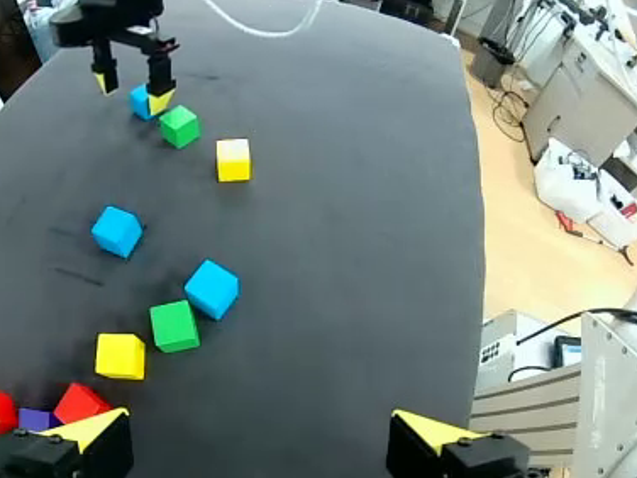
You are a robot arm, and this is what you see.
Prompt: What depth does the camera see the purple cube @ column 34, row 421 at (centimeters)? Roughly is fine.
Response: 17 cm

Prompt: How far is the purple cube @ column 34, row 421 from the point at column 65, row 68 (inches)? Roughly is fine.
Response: 20 in

